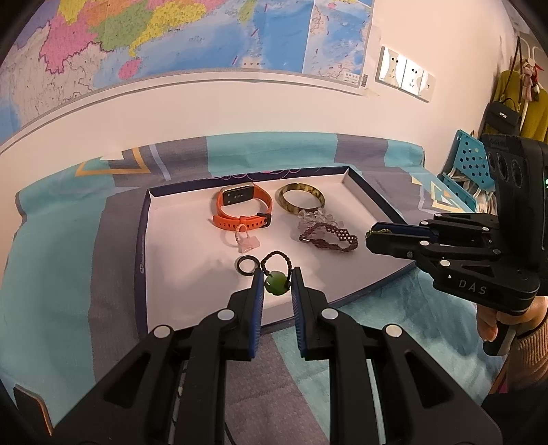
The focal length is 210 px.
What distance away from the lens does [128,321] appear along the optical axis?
0.444 ft

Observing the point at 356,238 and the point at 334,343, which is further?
the point at 356,238

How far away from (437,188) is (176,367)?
568 millimetres

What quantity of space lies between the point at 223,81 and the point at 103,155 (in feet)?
0.754

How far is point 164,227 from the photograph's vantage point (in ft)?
0.714

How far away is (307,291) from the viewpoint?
95 mm

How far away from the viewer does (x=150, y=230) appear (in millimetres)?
209

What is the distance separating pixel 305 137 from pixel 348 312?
1.027 ft

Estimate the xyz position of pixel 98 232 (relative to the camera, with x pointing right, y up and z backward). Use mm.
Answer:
(-222, -14, -194)

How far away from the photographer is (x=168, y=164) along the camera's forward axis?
11.80 inches

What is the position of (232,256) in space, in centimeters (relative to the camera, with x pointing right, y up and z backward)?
(-4.4, -3.6, -20.6)

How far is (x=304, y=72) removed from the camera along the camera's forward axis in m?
0.296

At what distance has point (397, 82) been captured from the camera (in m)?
0.351

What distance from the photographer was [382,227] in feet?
0.542

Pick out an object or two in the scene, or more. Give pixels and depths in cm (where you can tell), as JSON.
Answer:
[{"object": "white tray", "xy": [178, 274], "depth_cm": 18.1}, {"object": "orange watch", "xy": [245, 207], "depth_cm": 26.0}, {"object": "wall map", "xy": [171, 34]}, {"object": "patterned bedspread", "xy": [51, 274]}]

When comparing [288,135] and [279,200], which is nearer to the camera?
[279,200]

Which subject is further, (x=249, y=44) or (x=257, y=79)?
(x=257, y=79)

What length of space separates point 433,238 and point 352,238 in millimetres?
102
